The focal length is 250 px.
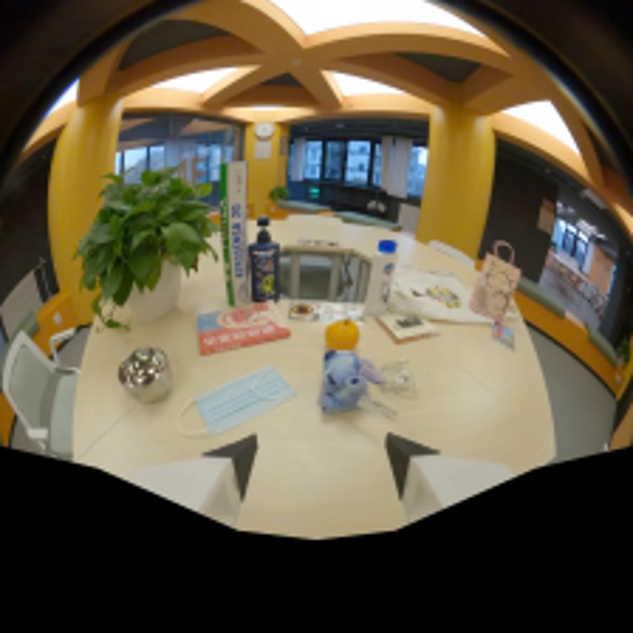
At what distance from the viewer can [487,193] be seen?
2.006 metres

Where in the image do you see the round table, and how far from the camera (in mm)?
[467, 397], 431 mm

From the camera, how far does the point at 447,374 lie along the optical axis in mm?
488

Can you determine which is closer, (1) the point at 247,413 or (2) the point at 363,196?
(1) the point at 247,413

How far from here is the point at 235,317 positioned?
0.596 metres

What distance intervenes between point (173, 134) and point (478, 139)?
4460mm

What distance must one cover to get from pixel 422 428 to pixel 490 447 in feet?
0.503

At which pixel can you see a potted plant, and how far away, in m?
[142,247], 0.404 m

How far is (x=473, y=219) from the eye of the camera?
89.13 inches

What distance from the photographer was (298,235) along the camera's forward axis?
50.30 inches

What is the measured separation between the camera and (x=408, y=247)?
4.358 feet

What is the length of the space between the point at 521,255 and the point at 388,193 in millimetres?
2960

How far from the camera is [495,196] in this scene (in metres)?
2.331

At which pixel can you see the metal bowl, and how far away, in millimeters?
[145,371], 401 millimeters

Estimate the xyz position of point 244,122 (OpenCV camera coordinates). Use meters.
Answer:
(-1.393, -3.775, 3.460)

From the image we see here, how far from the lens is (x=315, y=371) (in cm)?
48.4

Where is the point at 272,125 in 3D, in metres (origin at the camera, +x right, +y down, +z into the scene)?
(-0.863, -3.788, 3.677)

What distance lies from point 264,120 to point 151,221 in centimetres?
488.9

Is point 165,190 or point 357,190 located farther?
point 357,190

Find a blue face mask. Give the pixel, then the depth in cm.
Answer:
[244,399], 40.9 cm

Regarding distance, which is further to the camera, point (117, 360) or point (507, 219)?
point (507, 219)
